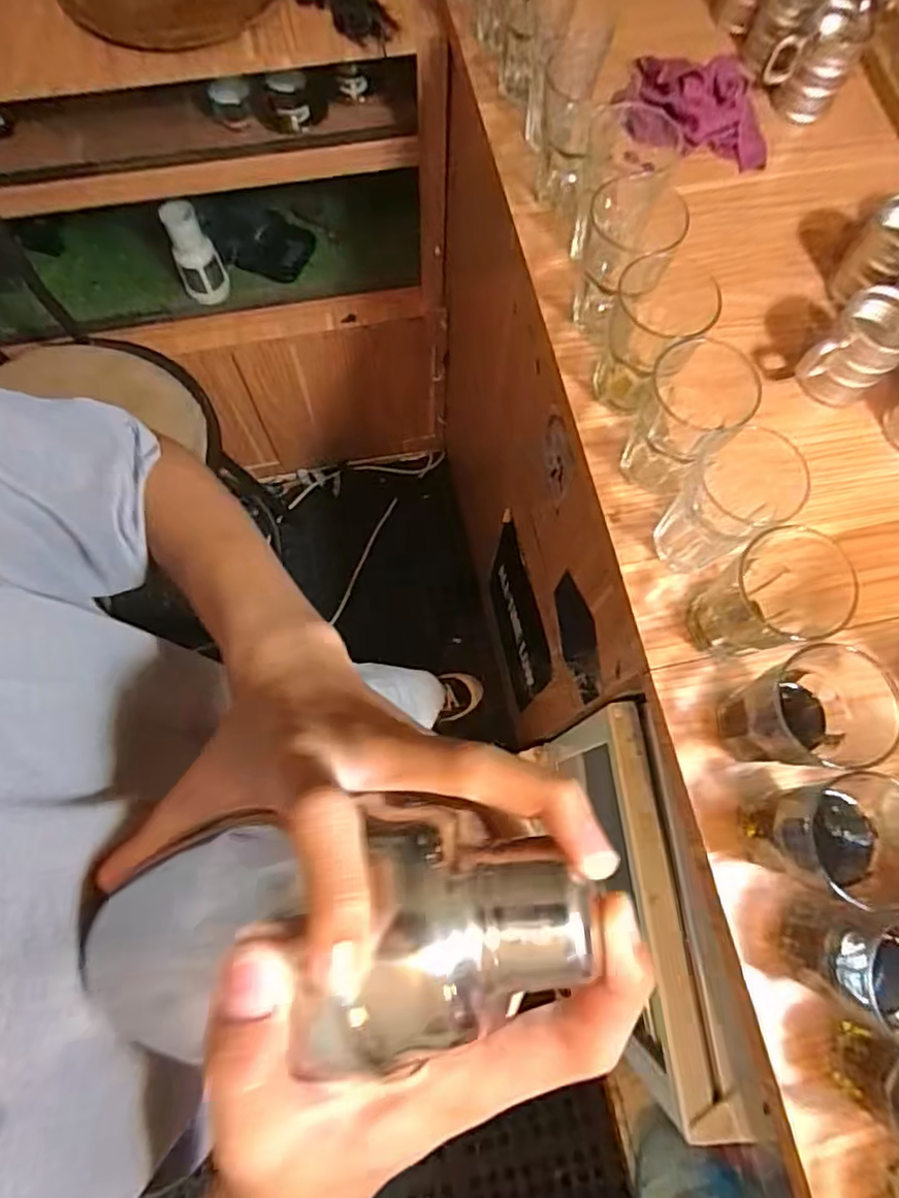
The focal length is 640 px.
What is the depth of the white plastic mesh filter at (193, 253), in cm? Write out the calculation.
Opposite edges: (172, 200), (215, 306)
Actual size ≈ 21.2 cm
Apparent size = √((215 - 172)² + (306 - 200)²) = 114 px
Distance = focal length · actual size / apparent size = 640 · 21.2 / 114 = 119.0 cm
